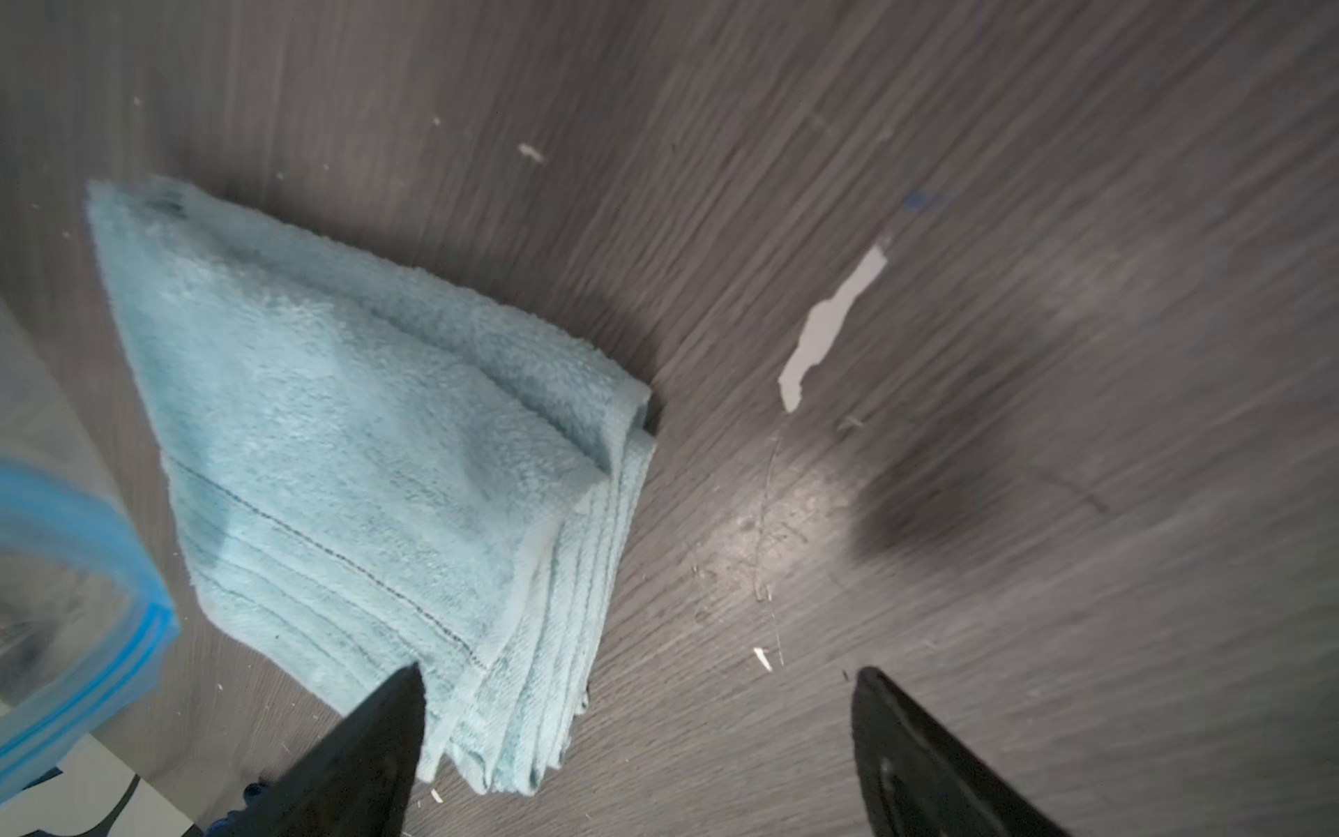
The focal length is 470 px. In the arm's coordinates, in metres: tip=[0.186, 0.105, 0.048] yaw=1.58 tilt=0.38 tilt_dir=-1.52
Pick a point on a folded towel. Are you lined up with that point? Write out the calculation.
Folded towel: at (379, 448)
Spot straight below the gripper: (703, 553)
Gap right in the image ≈ -0.084 m
Gap up in the image ≈ 0.025 m
Image right, in the arm's axes = (cos(yaw), sin(yaw)) = (cos(1.58), sin(1.58)) = (-0.009, 1.000)
Image up, in the arm's axes = (-sin(yaw), cos(yaw)) = (-1.000, -0.009)
Move = gap right × image right + gap up × image up = -0.084 × (-0.009, 1.000) + 0.025 × (-1.000, -0.009) = (-0.024, -0.084) m
Target = tip + move = (0.186, 0.105) + (-0.024, -0.084) = (0.162, 0.021) m
Distance to move = √((-0.024)² + (-0.084)²) = 0.087 m
Lined up (within 0.02 m)? 0.087 ≥ 0.02, so no
